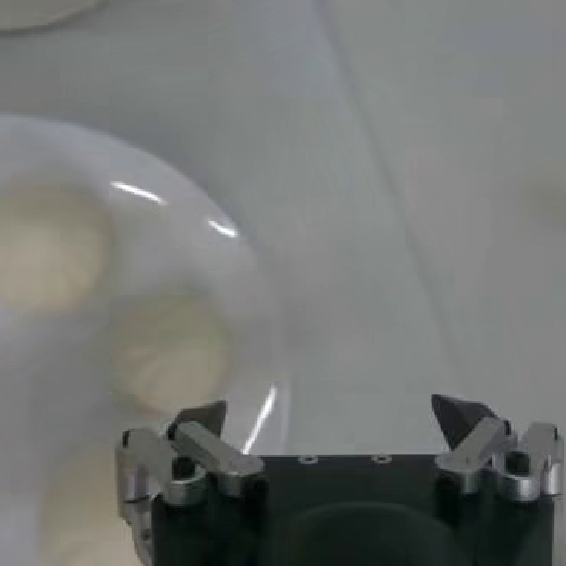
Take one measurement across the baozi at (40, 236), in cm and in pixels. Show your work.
Physical size ≈ 8.2 cm
Opposite edges: (25, 310), (52, 183)
Size in the image = sqrt((52 - 25)^2 + (310 - 183)^2) = 130 px
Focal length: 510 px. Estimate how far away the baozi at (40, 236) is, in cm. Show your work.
Distance from the camera = focal length * physical size / size in the image = 510 * 8.2 / 130 = 32.2 cm
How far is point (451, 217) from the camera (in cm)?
45.5
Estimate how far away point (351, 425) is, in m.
0.412
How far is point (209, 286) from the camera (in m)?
0.363
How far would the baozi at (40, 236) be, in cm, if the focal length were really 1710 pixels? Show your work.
Distance from the camera = focal length * physical size / size in the image = 1710 * 8.2 / 130 = 107.9 cm
